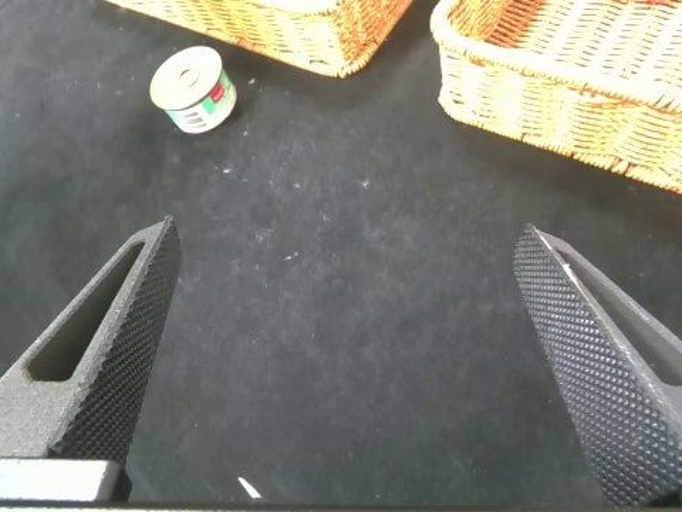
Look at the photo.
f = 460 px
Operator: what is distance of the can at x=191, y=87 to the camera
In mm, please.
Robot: Approximately 371 millimeters
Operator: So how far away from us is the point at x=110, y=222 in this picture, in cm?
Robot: Approximately 38.7 centimeters
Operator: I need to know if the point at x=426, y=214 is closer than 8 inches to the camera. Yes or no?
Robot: No
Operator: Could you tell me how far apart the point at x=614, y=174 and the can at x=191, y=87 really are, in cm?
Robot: Approximately 31.1 centimeters
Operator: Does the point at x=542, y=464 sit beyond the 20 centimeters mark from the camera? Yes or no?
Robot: Yes
